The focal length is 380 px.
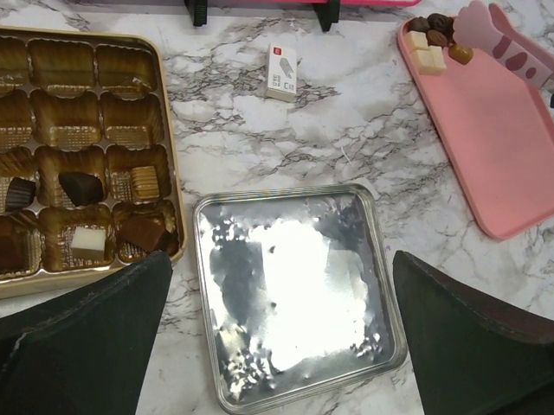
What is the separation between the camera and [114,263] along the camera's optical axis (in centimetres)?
27.5

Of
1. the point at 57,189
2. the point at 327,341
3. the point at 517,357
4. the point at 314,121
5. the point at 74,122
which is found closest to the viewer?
the point at 517,357

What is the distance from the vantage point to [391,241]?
0.395 m

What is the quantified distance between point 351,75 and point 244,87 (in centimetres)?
13.6

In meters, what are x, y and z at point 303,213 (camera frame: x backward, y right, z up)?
(-0.367, 0.026, -0.006)

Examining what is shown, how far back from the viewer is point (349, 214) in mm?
384

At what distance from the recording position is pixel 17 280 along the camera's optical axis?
0.237 m

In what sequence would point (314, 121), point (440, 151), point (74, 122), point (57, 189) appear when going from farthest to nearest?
1. point (440, 151)
2. point (314, 121)
3. point (74, 122)
4. point (57, 189)

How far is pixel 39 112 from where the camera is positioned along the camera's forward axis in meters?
0.286

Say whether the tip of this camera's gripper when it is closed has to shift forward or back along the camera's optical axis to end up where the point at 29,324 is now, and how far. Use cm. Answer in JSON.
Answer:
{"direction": "back", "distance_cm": 7.0}

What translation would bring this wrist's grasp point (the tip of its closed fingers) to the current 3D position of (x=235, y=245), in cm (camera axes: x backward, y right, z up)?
(-18.9, -3.8, -1.4)

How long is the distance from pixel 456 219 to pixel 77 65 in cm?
41.2

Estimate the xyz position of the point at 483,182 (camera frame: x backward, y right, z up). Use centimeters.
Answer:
(-45.8, 26.1, 3.1)

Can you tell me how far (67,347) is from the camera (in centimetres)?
8.4

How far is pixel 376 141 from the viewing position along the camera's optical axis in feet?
1.391

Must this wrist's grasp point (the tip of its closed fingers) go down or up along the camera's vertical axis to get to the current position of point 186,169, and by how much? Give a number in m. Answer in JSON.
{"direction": "up", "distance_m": 0.055}

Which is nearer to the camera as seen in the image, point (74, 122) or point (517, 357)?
point (517, 357)

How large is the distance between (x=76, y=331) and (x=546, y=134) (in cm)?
63.8

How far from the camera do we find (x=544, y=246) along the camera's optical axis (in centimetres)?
46.9

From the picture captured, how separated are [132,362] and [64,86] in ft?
0.886

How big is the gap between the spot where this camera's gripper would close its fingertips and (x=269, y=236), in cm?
20.1

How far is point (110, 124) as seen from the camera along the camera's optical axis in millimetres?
310

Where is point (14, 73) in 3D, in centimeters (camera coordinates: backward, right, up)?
(-29.1, -19.6, 10.0)

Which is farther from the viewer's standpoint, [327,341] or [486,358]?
[327,341]

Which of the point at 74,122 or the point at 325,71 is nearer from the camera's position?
the point at 74,122

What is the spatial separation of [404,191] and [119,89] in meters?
0.305

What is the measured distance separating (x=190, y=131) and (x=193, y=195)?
2.44 inches
